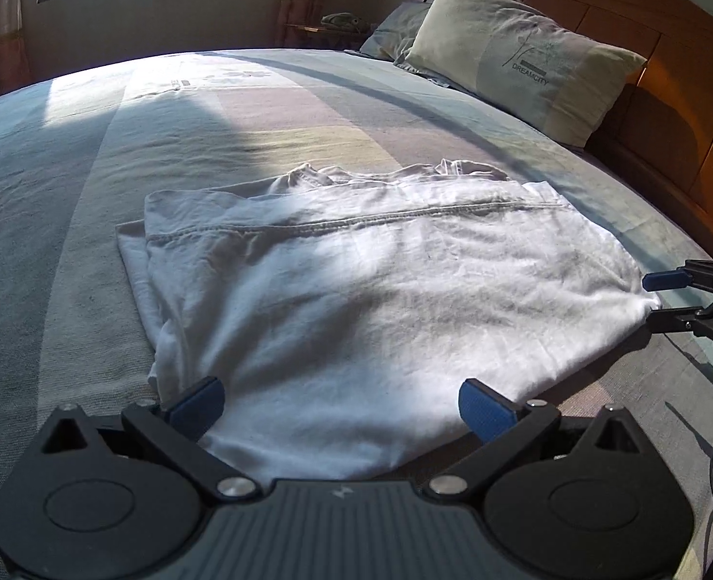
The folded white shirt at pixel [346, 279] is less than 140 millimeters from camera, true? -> no
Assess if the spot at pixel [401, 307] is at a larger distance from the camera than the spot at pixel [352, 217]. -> no
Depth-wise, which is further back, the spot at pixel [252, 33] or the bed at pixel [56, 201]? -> the spot at pixel [252, 33]
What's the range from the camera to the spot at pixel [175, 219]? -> 250 millimeters
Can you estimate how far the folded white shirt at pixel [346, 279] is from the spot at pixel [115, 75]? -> 933 millimeters
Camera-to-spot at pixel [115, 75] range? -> 665 millimeters
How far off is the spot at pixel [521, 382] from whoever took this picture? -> 205 millimeters
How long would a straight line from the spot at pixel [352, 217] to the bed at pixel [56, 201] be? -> 287 millimeters
